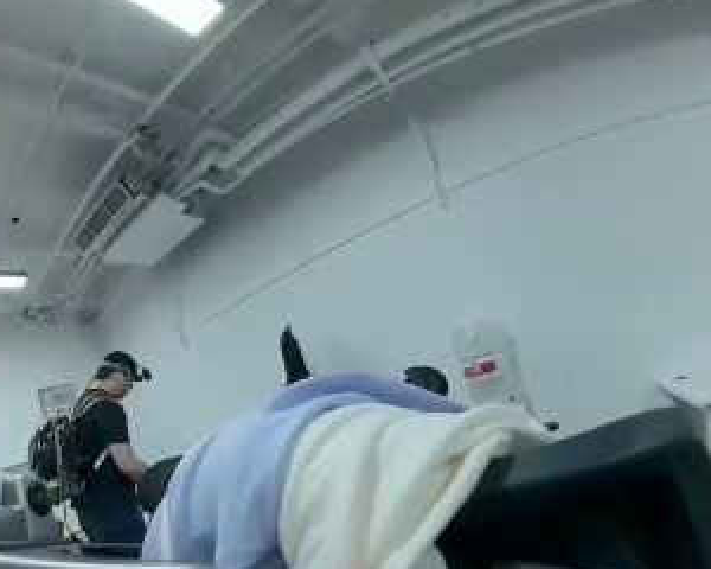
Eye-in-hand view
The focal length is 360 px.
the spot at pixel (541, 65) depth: 6.4 ft.
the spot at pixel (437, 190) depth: 7.1 ft.
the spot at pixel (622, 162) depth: 5.5 ft.
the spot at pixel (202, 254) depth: 10.3 ft.
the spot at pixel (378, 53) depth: 5.8 ft.
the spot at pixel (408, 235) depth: 7.3 ft.
